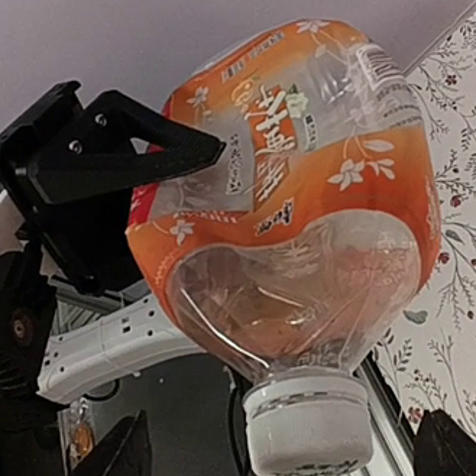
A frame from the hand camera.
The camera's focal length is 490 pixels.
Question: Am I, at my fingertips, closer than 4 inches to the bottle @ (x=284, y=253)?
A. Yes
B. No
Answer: A. Yes

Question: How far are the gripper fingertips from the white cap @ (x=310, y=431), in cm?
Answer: 0.8 centimetres.

